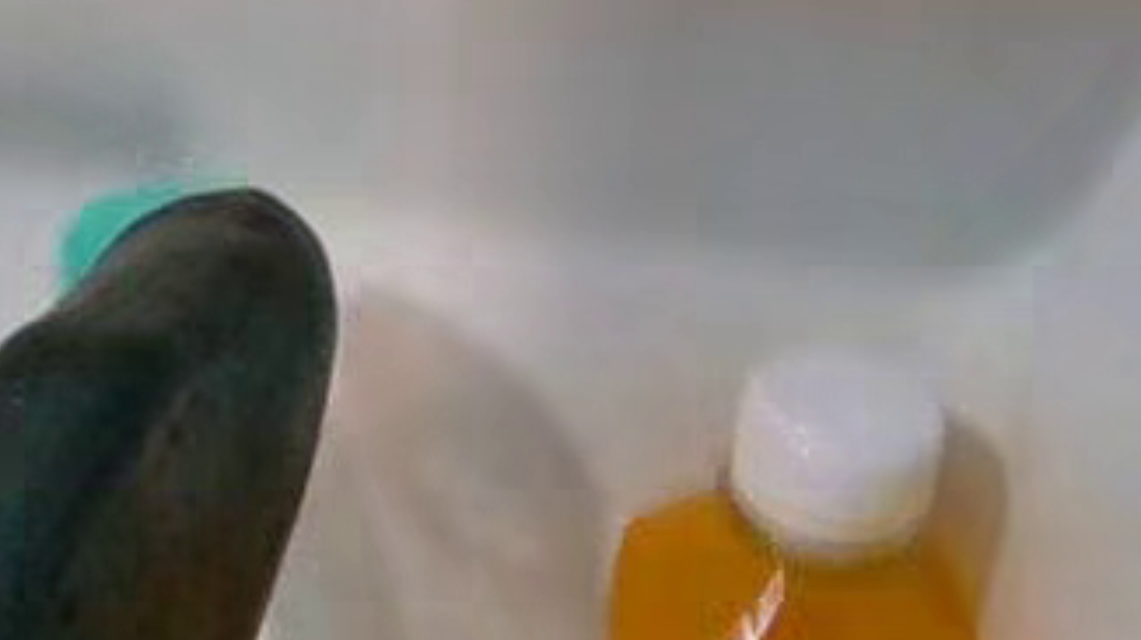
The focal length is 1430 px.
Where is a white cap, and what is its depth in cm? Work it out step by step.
Location: (841, 435)
Opposite edges: (823, 551), (850, 350)
Span in pixels = √((850 − 823)² + (551 − 350)²) = 203 px
Actual span ≈ 3.0 cm
Depth = focal length × actual span / span in pixels = 1430 × 3.0 / 203 = 21.1 cm
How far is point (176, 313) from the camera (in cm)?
7.8
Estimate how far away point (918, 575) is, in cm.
21.7
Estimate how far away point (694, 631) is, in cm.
21.6
